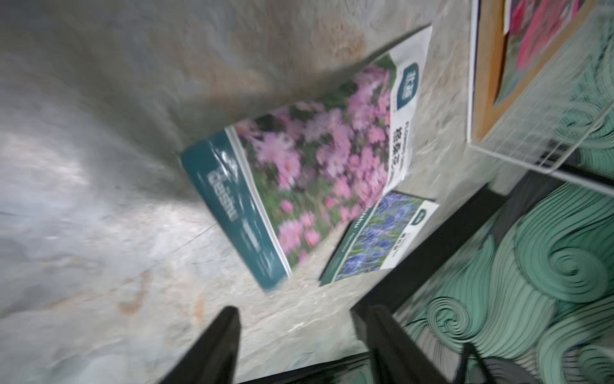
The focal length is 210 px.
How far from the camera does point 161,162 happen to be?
0.094 meters

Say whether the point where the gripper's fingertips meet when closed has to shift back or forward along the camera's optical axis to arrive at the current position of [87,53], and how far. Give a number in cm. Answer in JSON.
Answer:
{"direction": "back", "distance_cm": 2.7}

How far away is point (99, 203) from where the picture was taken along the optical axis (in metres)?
0.089

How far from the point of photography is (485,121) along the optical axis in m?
0.236

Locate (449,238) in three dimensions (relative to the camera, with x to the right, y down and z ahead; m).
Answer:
(0.251, 0.069, 0.369)

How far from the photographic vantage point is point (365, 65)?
12.5cm

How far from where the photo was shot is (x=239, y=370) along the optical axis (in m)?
0.229

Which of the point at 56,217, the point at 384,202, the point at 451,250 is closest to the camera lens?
the point at 56,217

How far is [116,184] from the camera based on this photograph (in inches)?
3.51

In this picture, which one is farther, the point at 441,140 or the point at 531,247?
the point at 531,247

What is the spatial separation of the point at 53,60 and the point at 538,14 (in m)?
0.300

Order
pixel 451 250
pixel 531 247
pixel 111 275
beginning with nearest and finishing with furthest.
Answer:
pixel 111 275 → pixel 451 250 → pixel 531 247

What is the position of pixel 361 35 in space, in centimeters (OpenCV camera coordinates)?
(3.1, -8.1, 11.6)

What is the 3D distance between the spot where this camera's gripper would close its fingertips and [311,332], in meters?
0.231

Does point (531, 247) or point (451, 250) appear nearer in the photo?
point (451, 250)

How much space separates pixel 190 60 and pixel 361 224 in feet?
0.601

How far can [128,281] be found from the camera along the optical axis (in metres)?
0.113

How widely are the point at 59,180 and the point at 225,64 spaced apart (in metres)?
0.074

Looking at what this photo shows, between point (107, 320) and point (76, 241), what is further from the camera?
point (107, 320)

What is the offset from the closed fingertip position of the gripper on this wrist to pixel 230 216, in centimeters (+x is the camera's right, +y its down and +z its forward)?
(-4.1, -3.9, 2.5)

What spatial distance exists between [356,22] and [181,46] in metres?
0.086

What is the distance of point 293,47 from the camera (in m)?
0.101

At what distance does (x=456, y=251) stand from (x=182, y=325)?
40.2 cm

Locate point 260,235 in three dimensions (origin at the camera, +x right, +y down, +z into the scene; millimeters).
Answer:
(-28, 25, 140)

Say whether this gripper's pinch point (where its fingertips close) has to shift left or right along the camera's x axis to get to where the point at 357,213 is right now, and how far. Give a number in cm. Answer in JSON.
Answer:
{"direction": "right", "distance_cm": 4.9}

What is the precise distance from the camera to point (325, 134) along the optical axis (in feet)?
0.416

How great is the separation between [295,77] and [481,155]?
0.348m
